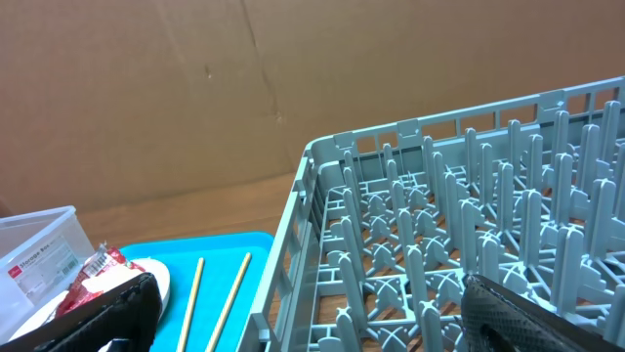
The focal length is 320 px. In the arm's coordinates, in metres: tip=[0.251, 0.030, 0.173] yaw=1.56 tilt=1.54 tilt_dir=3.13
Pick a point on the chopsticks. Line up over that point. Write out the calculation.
Chopsticks: at (232, 292)
Going straight down, the gripper lands: below the picture
Offset right in the picture ≈ -0.138 m
Offset up in the picture ≈ 0.198 m
Picture right, in the arm's axes = (cos(yaw), sin(yaw)) = (cos(1.56), sin(1.56)) = (0.011, 1.000)
Picture up, in the arm's axes = (-sin(yaw), cos(yaw)) = (-1.000, 0.011)
Move = offset right × picture right + offset up × picture up = -0.138 × (0.011, 1.000) + 0.198 × (-1.000, 0.011) = (-0.200, -0.136) m
Goal = tip + move = (0.251, 0.030) + (-0.200, -0.136) = (0.051, -0.106) m
Length of the move = √((-0.200)² + (-0.136)²) = 0.242 m
Lined up before the move (within 0.02 m)? 0.242 ≥ 0.02, so no
